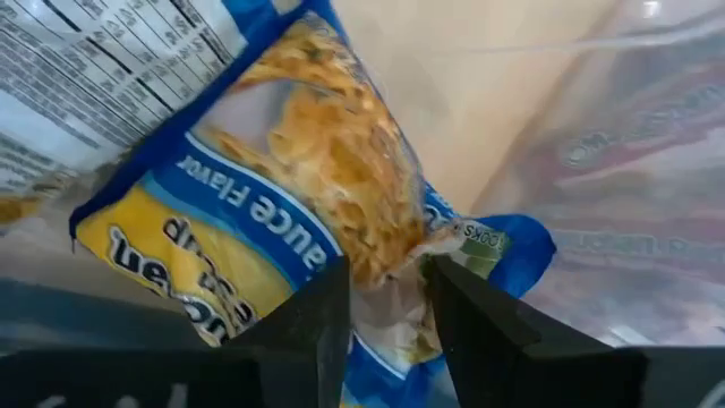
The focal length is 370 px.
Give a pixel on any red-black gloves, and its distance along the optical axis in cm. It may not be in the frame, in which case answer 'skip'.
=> skip
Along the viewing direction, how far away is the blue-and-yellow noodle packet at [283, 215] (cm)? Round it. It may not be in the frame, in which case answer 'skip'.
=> Roughly 10cm
